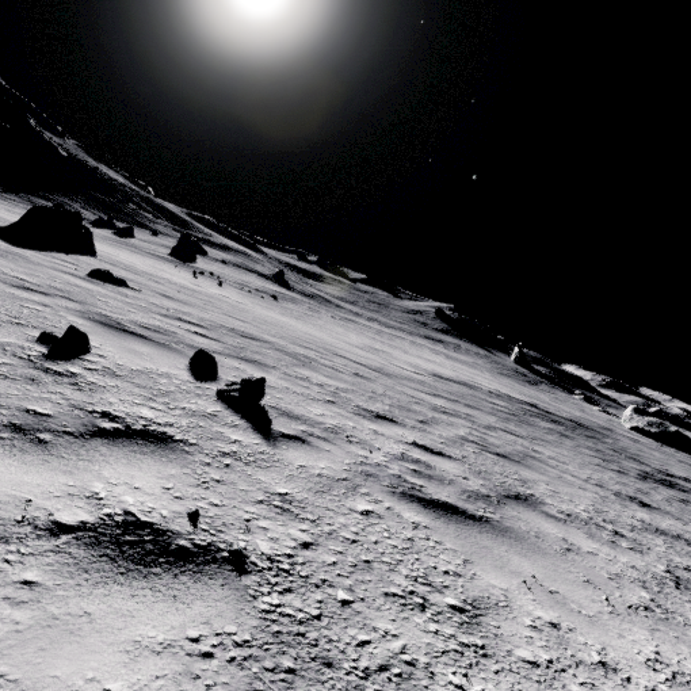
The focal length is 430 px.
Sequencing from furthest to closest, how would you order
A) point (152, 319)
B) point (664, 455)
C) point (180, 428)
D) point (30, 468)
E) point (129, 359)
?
point (664, 455), point (152, 319), point (129, 359), point (180, 428), point (30, 468)

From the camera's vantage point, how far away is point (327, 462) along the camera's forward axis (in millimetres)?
3375

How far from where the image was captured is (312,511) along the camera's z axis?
2.45 meters

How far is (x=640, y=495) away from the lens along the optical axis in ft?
29.3

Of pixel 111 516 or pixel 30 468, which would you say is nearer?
pixel 111 516

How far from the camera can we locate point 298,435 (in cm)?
379

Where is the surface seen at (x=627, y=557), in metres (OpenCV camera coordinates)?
(2.74, 2.06, 4.05)

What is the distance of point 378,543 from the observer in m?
2.37

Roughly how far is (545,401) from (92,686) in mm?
33113

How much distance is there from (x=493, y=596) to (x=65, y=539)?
6.67 ft

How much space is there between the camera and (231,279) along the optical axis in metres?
29.7

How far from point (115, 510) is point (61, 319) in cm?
360

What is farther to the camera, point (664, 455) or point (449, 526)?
point (664, 455)

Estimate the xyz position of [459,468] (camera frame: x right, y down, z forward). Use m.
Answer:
(1.35, 1.45, 5.00)

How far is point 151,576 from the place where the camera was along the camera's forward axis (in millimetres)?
1477

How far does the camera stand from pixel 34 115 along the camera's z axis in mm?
60639

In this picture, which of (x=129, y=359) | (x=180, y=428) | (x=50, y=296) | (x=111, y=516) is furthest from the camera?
(x=50, y=296)

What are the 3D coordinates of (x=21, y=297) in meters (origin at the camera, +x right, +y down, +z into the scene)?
(-3.55, -0.51, 4.88)

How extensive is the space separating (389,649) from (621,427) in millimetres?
46692

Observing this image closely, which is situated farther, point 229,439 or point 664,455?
point 664,455

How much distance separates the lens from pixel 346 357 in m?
13.2

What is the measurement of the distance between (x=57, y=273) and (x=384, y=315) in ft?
225

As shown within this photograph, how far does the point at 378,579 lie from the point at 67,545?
4.24 feet
